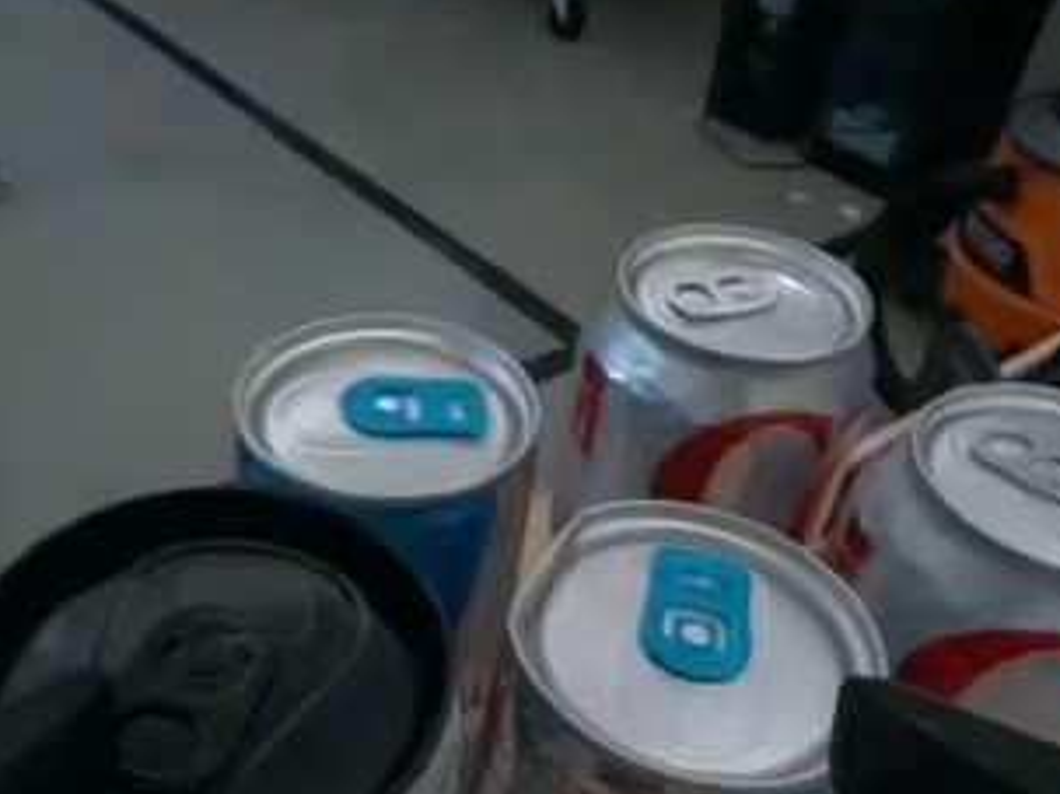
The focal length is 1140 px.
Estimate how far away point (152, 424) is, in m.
1.97
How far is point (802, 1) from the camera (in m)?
2.77
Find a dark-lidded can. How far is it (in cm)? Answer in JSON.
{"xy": [250, 617], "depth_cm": 12.9}
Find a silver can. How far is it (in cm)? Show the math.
Pixel: (722, 355)
Edges: (579, 365), (869, 387)
Apparent size = sqrt((869 - 579)^2 + (387 - 365)^2) = 291 px
Real size ≈ 6.0 cm
Depth = focal length * real size / apparent size = 1140 * 6.0 / 291 = 23.5 cm
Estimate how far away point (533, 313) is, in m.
2.30
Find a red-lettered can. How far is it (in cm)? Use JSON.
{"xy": [1033, 526], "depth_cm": 19.3}
